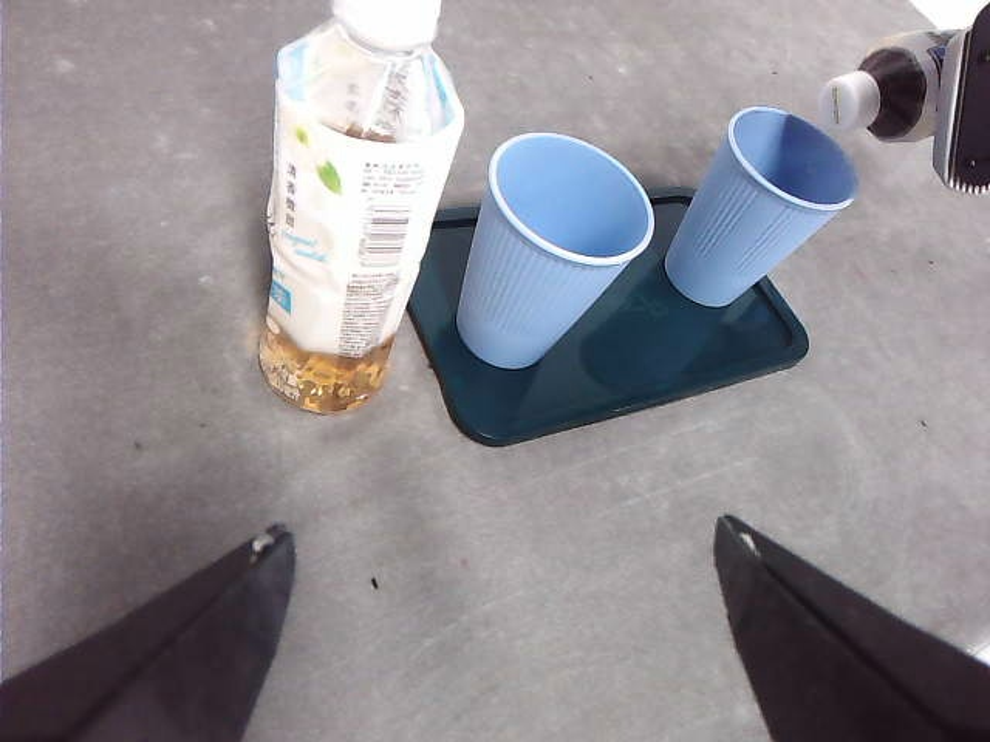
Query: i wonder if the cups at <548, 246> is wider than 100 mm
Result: no
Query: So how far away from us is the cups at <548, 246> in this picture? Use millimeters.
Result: 302
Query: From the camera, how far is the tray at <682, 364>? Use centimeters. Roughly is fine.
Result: 44
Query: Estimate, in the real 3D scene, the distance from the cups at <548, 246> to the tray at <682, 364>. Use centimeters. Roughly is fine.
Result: 17
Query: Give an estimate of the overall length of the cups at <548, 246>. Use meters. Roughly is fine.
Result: 0.12
